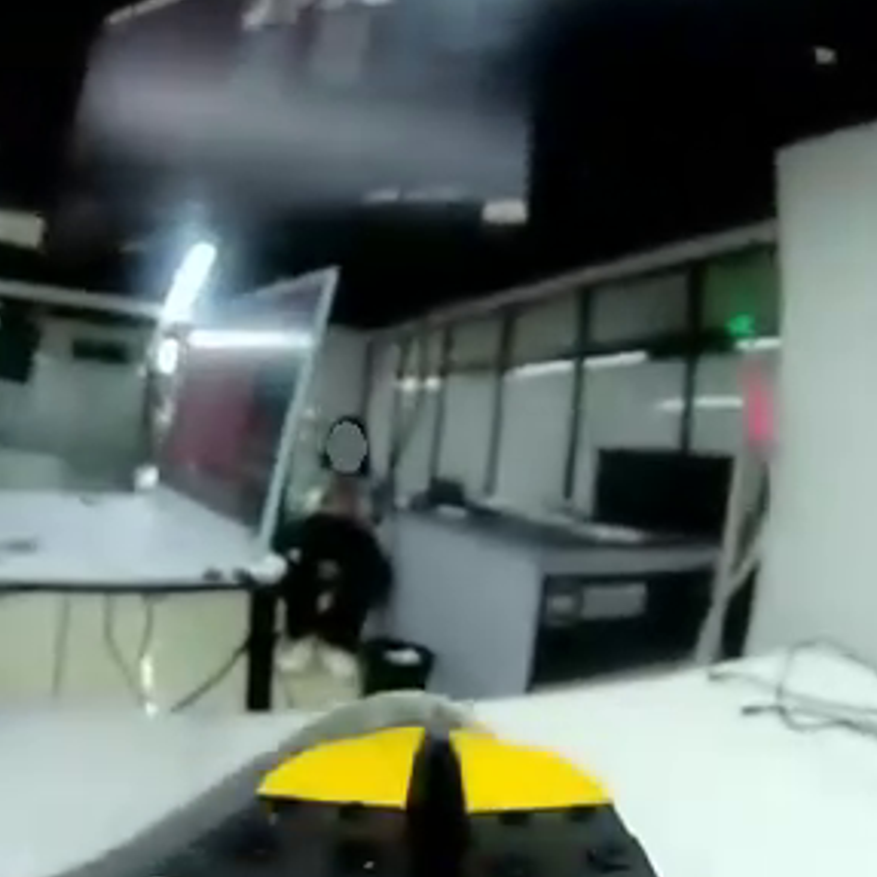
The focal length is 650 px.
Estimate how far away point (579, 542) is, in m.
2.194
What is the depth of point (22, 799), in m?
0.289
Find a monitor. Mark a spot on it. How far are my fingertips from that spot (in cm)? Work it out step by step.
Where the fingertips would meet: pixel (470, 702), depth ≈ 12.8 cm
Monitor: pixel (249, 349), depth ≈ 61.3 cm
Forward = object depth − fingertip depth = 61.3 − 12.8 = 48.5 cm
Right of the fingertips ≈ -17.4 cm
Down from the fingertips ≈ -14.1 cm
Straight-line distance = √(forward² + right² + down²) = √(48.5² + (-17.4)² + (-14.1)²) = 53.4 cm
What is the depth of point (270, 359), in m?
0.566
